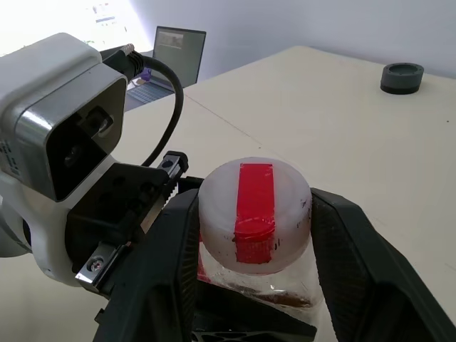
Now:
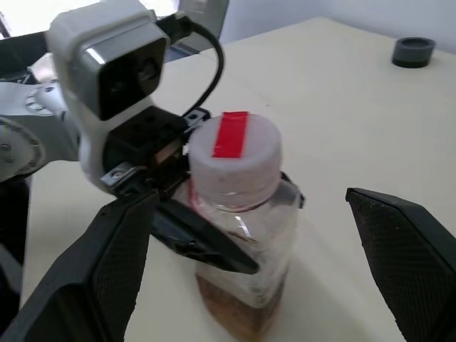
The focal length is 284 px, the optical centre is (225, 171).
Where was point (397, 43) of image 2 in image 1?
[384, 70]
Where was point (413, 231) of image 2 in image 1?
on the gripper
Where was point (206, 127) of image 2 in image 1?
moved
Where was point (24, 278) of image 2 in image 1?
out of view
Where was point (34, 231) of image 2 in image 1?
out of view
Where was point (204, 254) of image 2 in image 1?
on the gripper
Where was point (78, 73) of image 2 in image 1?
moved
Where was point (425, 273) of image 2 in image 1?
on the gripper
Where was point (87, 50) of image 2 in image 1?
moved
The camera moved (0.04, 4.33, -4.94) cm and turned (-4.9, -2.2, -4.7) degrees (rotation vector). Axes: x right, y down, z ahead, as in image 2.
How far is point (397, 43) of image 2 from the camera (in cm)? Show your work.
Same point in image 1: (384, 70)
Lens distortion: small
Without the rotation = (384, 70) rotated by (4.9, 2.2, 4.7) degrees = (414, 54)
Parallax in x = 414 - 397 = 17 px
Pixels from centre = 414 - 225 = 189 px
Depth = (focal length × move right - pixels from centre × move ahead) / parallax = (284 × 0.04 - 189 × (-4.94)) / 17 = (11.36 - (-933.66)) / 17 = 945.02 / 17 = 55.6 cm
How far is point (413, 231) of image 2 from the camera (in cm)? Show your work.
Same point in image 1: it moves with the camera, so can't triangulate
Depth by eye ≈ 6.8 cm
